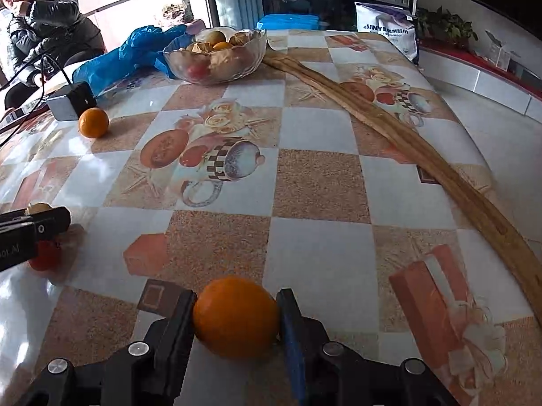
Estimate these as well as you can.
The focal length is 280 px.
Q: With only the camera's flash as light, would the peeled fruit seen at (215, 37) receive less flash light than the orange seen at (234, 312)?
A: yes
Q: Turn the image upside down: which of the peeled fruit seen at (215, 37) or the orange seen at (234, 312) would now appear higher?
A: the orange
